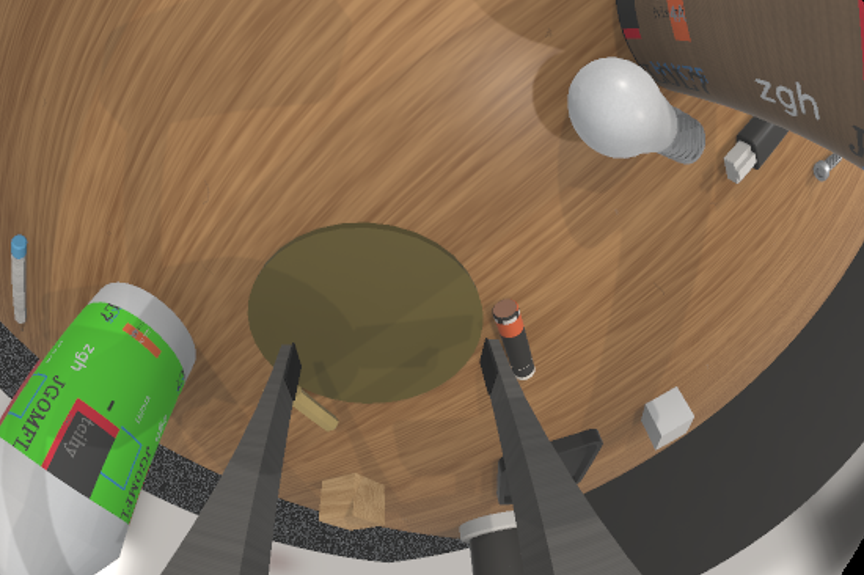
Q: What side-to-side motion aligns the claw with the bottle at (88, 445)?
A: left 9.9 centimeters
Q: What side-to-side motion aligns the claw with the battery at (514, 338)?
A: right 4.9 centimeters
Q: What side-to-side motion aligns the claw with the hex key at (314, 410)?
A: left 3.7 centimeters
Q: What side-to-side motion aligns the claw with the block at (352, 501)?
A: left 2.5 centimeters
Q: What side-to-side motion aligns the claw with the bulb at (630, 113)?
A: right 5.8 centimeters
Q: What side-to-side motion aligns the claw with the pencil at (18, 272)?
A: left 20.7 centimeters
